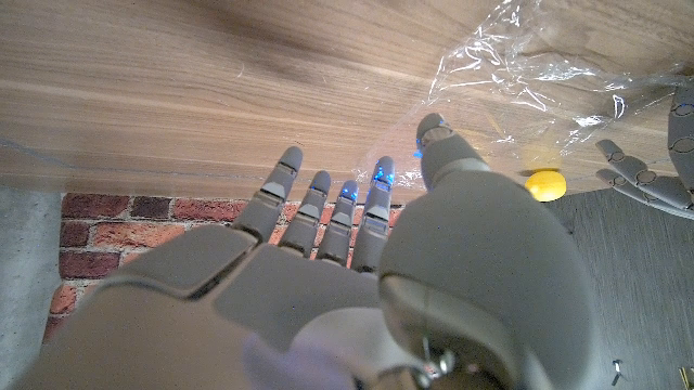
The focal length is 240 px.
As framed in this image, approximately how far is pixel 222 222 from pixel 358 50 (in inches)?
25.94

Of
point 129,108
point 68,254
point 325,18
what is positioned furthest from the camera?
point 68,254

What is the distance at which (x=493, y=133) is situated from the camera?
329mm

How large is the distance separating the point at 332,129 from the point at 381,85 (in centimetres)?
9.9

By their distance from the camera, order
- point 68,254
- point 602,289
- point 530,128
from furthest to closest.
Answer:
point 602,289 > point 68,254 > point 530,128

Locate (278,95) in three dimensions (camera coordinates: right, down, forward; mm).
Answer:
(-72, -97, 235)

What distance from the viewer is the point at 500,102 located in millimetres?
255

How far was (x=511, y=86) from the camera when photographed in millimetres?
228

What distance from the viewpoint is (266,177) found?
0.507 m

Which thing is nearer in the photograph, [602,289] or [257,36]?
[257,36]

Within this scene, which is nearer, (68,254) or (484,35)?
(484,35)

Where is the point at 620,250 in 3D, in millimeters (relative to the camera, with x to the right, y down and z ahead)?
(1721, 281, 1541)

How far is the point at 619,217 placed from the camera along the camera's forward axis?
155.1 cm

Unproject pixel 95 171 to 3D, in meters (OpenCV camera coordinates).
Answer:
(-0.469, -0.054, 0.443)

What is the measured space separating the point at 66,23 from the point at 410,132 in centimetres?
30.9

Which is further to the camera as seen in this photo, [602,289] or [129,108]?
[602,289]

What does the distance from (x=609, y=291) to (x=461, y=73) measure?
2.190 meters

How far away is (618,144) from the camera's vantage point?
377 mm

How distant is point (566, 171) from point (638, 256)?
165.7 cm

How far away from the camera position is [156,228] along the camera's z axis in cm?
64.7

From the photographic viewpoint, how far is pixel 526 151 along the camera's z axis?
1.286 ft

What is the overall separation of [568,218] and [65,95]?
2463 millimetres

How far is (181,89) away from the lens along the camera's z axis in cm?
22.2
